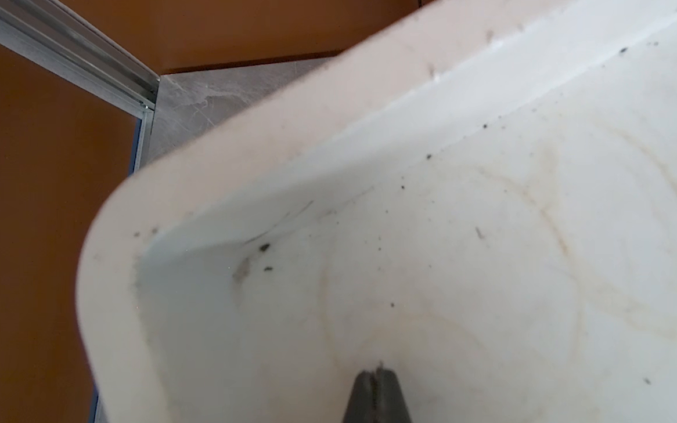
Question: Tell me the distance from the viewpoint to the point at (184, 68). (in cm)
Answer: Close to 47.5 cm.

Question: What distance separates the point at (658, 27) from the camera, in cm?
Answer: Somewhere near 9.0 cm.

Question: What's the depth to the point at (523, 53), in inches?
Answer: Depth: 3.2 in.

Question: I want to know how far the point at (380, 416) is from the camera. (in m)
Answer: Somewhere near 0.081 m.

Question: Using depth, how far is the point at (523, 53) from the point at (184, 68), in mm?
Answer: Roughly 471 mm.

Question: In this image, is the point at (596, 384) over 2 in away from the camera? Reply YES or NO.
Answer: YES

